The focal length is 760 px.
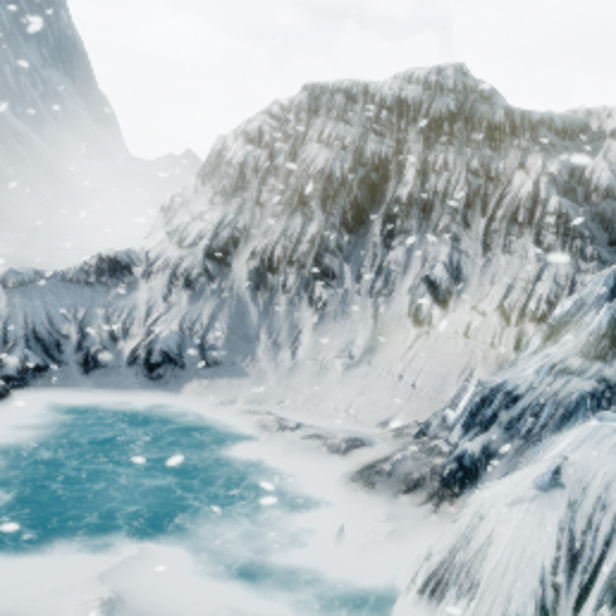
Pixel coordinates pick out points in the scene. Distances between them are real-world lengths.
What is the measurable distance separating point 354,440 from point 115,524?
2718 mm

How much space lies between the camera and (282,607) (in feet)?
17.6

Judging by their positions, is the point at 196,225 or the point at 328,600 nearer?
the point at 328,600

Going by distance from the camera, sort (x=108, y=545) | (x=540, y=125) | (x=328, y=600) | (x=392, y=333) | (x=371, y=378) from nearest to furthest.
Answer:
(x=328, y=600) → (x=108, y=545) → (x=371, y=378) → (x=392, y=333) → (x=540, y=125)

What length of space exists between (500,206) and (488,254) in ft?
3.15

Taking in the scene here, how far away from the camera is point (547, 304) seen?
10882 millimetres

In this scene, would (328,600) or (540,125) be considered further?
(540,125)

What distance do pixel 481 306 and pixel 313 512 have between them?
17.2 ft

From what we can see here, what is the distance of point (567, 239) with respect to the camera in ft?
38.3

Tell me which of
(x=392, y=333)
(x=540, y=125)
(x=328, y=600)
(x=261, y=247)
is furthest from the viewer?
(x=540, y=125)

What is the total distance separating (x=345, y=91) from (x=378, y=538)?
9323mm

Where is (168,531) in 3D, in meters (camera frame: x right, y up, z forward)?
(-1.16, -1.93, 6.69)

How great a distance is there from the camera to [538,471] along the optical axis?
5440 millimetres

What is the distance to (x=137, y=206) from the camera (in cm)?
4079

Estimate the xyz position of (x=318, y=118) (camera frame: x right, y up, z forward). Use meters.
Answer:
(0.30, 3.13, 13.73)

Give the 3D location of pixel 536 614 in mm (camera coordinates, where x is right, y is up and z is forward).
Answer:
(1496, -2024, 4661)

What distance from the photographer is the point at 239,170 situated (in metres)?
13.4

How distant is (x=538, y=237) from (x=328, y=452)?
549 centimetres

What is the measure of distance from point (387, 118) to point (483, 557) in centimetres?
967

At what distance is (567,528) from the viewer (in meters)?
4.99

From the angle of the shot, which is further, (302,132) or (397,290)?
(302,132)

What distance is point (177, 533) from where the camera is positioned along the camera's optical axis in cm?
661

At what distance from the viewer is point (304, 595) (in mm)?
5610
